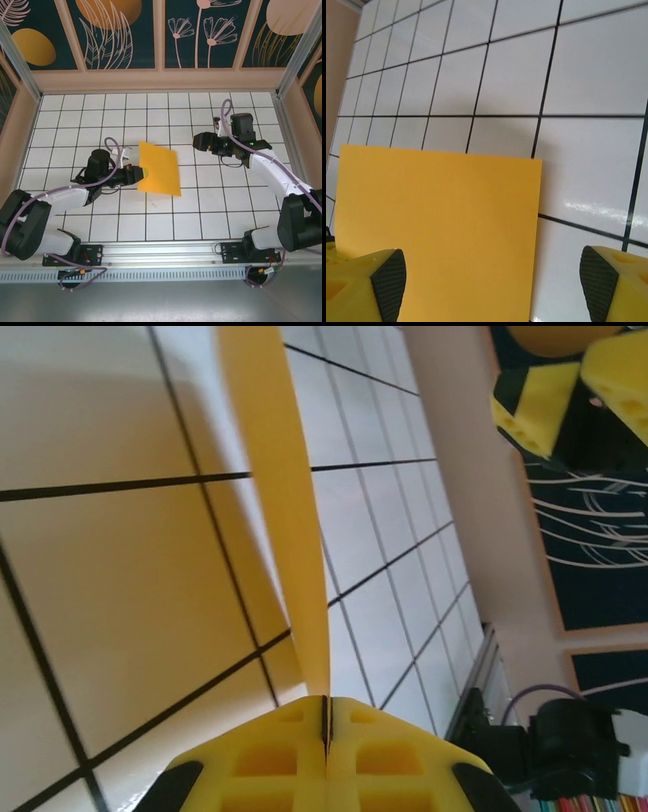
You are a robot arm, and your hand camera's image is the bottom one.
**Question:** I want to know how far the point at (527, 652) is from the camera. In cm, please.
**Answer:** 71.6

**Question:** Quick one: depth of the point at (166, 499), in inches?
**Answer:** 7.6

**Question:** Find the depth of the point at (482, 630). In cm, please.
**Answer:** 65.8

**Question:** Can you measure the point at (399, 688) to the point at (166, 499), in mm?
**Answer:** 265

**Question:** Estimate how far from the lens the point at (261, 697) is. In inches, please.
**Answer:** 8.7

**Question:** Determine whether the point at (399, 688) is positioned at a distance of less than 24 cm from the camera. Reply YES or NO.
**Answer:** NO

